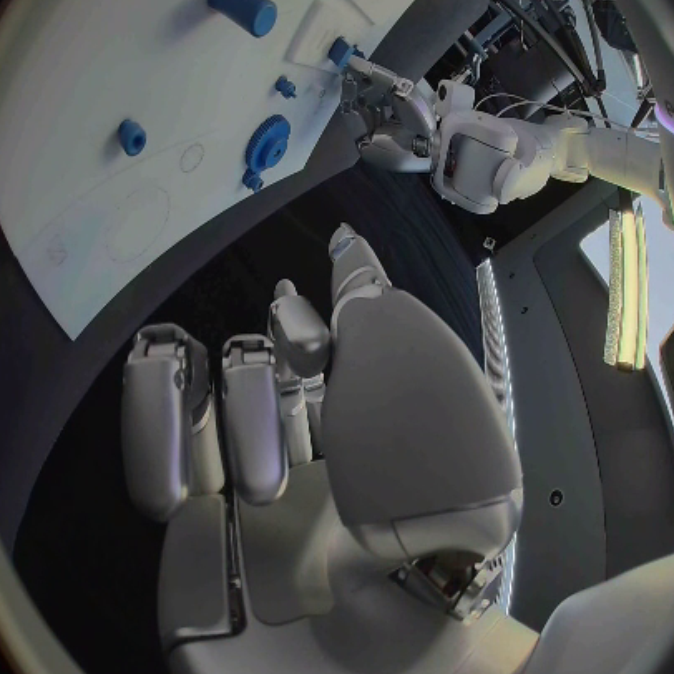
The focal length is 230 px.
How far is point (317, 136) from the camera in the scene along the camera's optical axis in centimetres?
31.5

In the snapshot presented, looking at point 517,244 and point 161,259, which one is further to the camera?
point 517,244

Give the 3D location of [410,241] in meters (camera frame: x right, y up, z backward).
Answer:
(0.545, 0.565, -1.540)

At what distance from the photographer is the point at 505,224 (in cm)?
228.9

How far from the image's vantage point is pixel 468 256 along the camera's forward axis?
265.8cm

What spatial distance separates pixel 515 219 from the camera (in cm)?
219.4

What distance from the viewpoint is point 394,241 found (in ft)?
4.440

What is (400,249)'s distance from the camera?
1.382 m

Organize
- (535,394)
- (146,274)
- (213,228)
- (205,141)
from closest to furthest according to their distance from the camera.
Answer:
1. (205,141)
2. (146,274)
3. (213,228)
4. (535,394)

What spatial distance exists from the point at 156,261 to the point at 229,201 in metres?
0.107

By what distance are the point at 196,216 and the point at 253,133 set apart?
94 mm

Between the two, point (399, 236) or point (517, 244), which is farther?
point (517, 244)

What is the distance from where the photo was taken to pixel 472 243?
8.433ft

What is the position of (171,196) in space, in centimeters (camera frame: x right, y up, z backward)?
(-14.7, 9.7, -15.1)

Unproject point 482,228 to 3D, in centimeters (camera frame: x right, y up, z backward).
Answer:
(191.9, 114.7, -244.5)

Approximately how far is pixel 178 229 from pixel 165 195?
54mm

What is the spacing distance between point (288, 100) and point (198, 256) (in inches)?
8.35

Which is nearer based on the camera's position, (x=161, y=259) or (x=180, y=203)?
(x=180, y=203)

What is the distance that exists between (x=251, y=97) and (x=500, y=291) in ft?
8.775

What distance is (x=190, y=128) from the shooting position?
118mm

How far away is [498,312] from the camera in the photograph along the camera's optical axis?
1903 mm

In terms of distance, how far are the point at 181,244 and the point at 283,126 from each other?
165 mm

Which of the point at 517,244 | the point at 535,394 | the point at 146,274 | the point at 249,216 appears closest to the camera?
the point at 146,274
